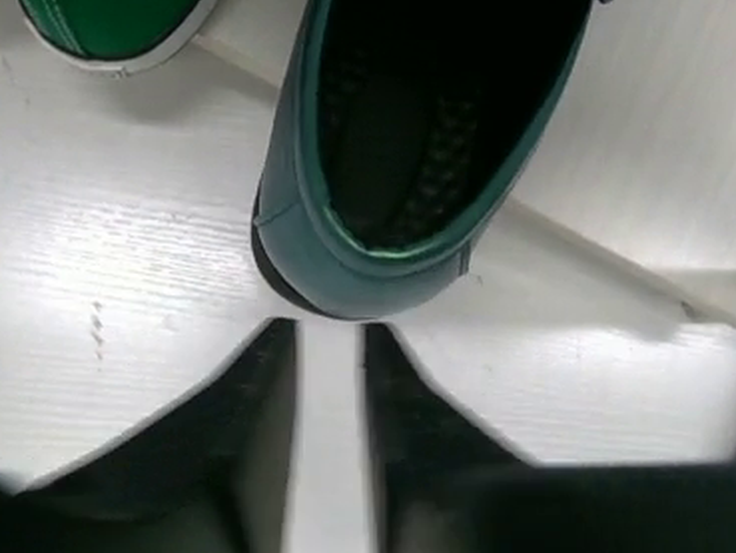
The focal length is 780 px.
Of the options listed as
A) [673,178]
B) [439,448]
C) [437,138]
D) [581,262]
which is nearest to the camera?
[439,448]

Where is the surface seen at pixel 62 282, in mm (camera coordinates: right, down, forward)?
(-139, 3, 354)

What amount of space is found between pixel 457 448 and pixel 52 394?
30.8 centimetres

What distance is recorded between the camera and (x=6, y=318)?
349 mm

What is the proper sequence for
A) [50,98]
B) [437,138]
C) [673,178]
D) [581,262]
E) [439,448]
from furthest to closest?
1. [581,262]
2. [50,98]
3. [673,178]
4. [437,138]
5. [439,448]

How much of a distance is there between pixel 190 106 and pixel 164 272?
0.260ft

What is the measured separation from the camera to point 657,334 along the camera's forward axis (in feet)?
1.30

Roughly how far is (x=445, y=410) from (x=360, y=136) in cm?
20.0

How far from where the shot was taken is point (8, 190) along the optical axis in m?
0.35

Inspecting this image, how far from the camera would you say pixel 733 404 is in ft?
1.32

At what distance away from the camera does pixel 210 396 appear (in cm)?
10.1

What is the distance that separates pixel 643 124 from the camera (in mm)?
332

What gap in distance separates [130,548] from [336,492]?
336 mm

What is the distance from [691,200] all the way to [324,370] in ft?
0.59

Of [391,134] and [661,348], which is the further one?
[661,348]

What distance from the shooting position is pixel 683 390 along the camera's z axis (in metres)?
0.40

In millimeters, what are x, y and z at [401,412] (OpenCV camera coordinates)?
(4, 16, 96)

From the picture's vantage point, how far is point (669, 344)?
0.40m

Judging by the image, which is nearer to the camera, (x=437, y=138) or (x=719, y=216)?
(x=437, y=138)

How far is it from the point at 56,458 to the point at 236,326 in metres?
0.10

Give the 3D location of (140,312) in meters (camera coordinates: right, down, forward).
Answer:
(-0.105, 0.016, 0.359)

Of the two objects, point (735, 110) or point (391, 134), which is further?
point (735, 110)

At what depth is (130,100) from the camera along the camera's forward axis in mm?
362
